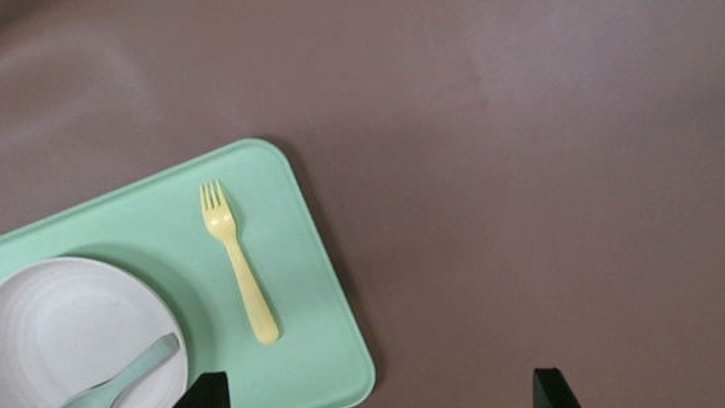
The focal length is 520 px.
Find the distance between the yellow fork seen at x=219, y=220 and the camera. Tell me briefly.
The yellow fork seen at x=219, y=220 sits 46.1 cm from the camera.
